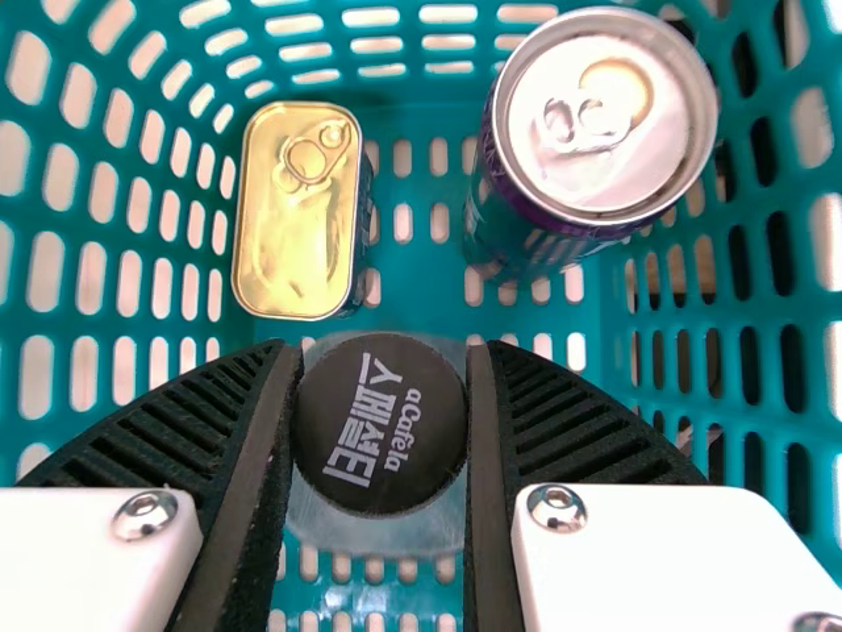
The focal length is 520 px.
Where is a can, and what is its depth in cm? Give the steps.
Location: (305, 174)
Opposite edges: (295, 318), (314, 103)
Span in pixels = sqrt((314 - 295)**2 + (318 - 103)**2) = 216 px
True span ~ 10.2 cm
Distance from the camera = focal length * true span / span in pixels = 520 * 10.2 / 216 = 24.6 cm
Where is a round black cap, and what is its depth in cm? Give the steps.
Location: (382, 411)
Opposite edges: (379, 333), (379, 514)
Span in pixels = 514 - 333 = 181 px
True span ~ 3.7 cm
Distance from the camera = focal length * true span / span in pixels = 520 * 3.7 / 181 = 10.6 cm
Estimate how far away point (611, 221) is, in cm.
12.8
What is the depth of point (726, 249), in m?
0.174
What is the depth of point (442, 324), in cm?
28.1
